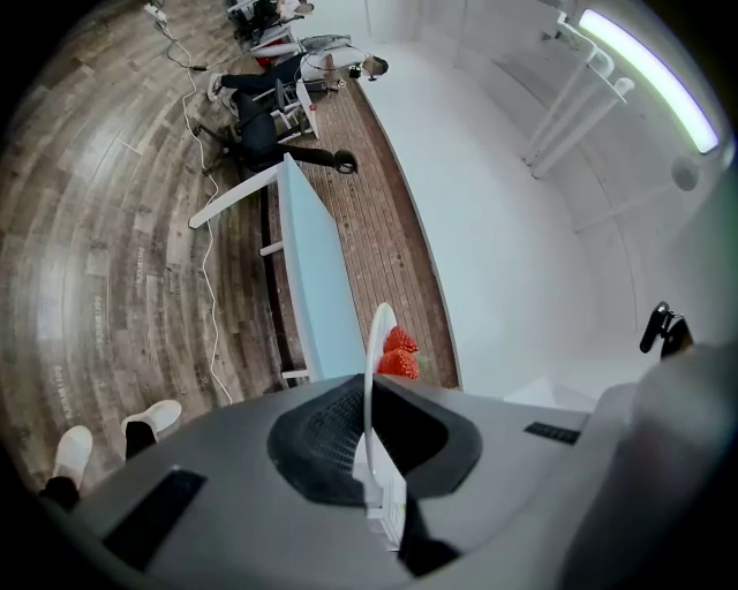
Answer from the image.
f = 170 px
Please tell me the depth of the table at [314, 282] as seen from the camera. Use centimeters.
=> Its depth is about 66.9 centimeters.
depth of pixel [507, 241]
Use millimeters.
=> I'd estimate 1148 millimeters.
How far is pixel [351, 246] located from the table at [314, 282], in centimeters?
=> It comes to 77.7 centimeters.
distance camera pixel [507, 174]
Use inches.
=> About 46.1 inches from the camera.
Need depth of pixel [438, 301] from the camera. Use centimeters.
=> Around 129.5 centimeters.
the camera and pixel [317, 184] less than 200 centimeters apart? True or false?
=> true
